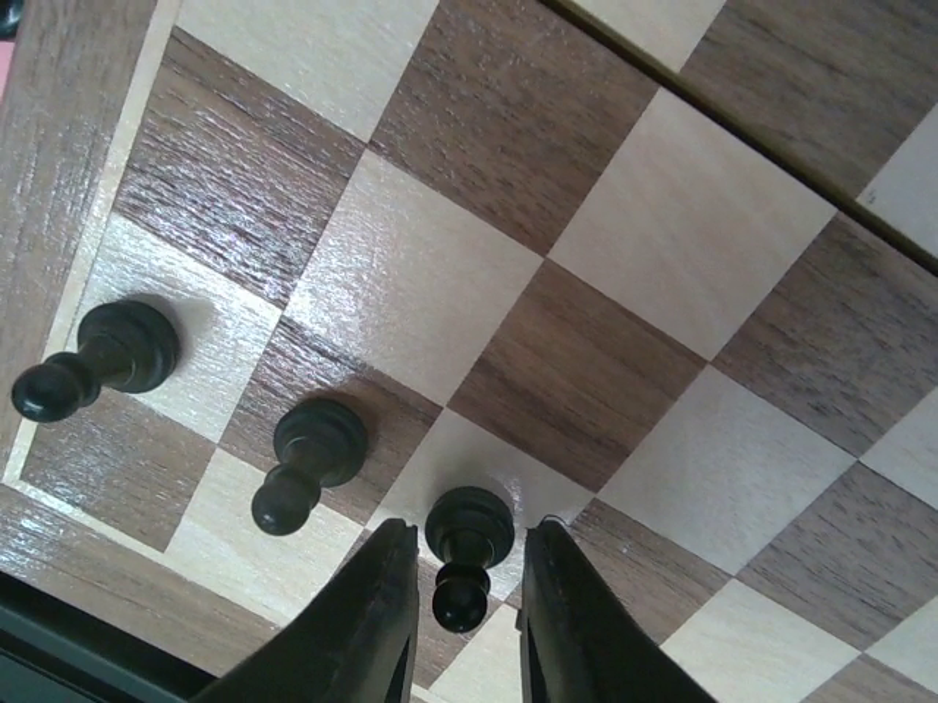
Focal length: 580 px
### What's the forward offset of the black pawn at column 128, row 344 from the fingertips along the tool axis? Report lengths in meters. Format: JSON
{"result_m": 0.008}

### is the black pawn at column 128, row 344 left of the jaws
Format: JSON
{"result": true}

